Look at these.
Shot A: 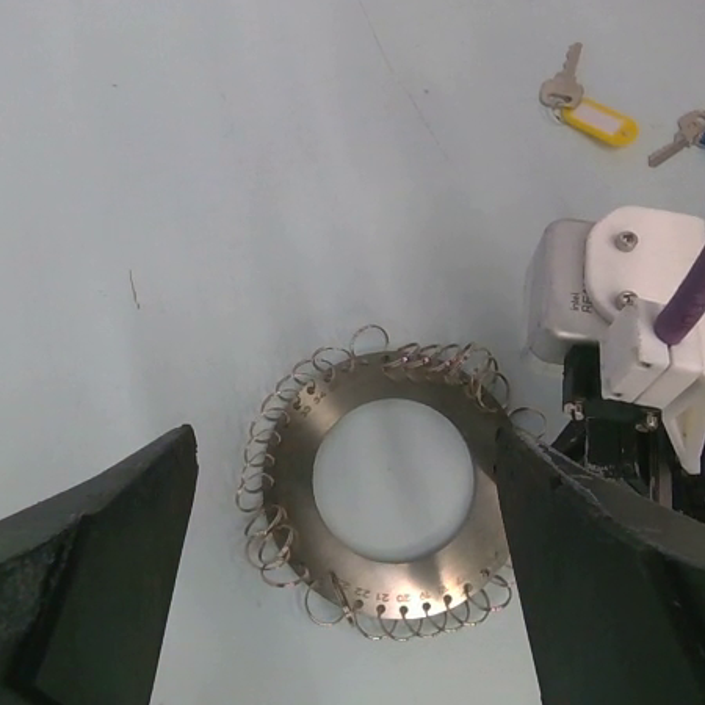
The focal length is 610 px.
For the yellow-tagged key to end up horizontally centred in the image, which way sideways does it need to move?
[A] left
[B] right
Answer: A
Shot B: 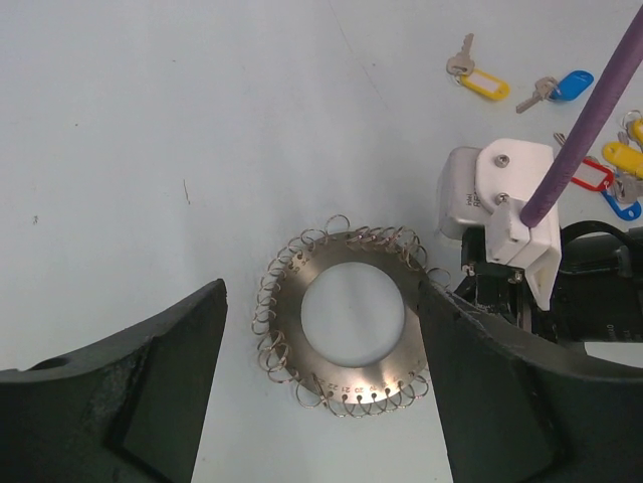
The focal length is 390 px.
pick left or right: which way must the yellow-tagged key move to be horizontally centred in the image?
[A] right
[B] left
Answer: B
